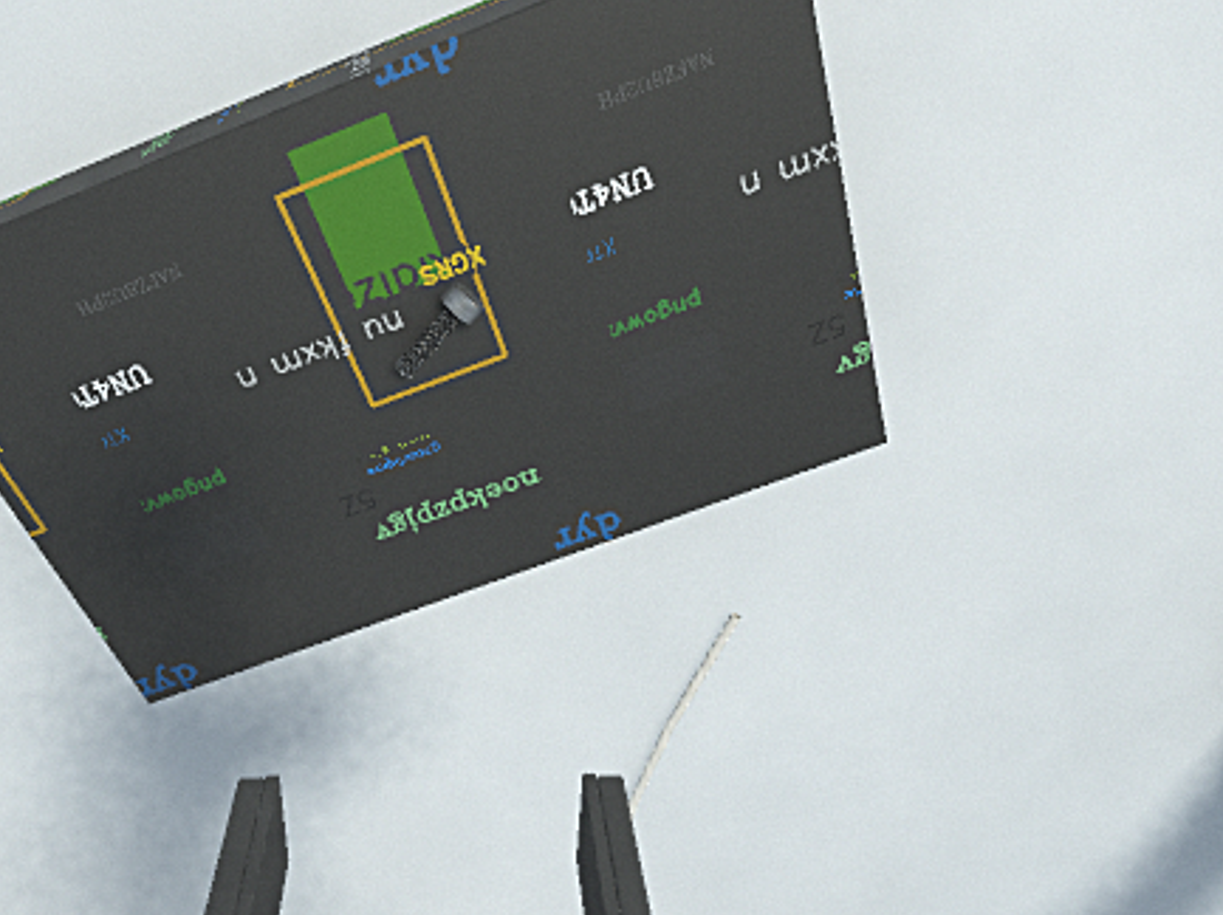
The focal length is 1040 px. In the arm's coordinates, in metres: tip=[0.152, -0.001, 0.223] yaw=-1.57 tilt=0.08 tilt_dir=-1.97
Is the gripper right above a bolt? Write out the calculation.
Bolt: pixel (442, 326)
Going straight down, the gripper lands at: (393, 323)
Offset right in the picture: about 0.013 m
Offset up in the picture: about 0.002 m
Picture right, in the arm's axes = (cos(yaw), sin(yaw)) = (cos(-1.57), sin(-1.57)) = (0.001, -1.000)
Picture up, in the arm's axes = (-sin(yaw), cos(yaw)) = (1.000, 0.001)
Move = offset right * picture right + offset up * picture up = 0.013 * (0.001, -1.000) + 0.002 * (1.000, 0.001) = (0.002, -0.013) m
Target = tip + move = (0.152, -0.001) + (0.002, -0.013) = (0.154, -0.014) m
Distance to move = sqrt(0.002^2 + (-0.013)^2) = 0.013 m
Lined up (within 0.02 m)? 0.013 < 0.02, so yes
